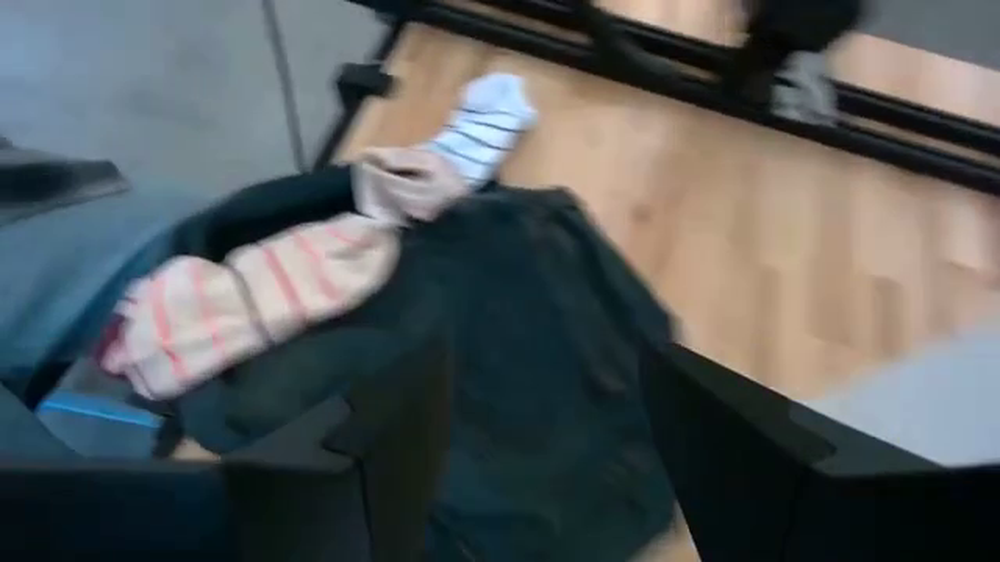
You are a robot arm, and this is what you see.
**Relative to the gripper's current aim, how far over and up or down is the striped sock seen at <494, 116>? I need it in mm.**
In the wrist camera view, aligning the jaws with the striped sock seen at <494, 116> takes a move of 16 mm to the left and 35 mm up.

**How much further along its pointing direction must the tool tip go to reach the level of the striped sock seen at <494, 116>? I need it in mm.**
The approach depth from the fingertips to the striped sock seen at <494, 116> is about 404 mm.

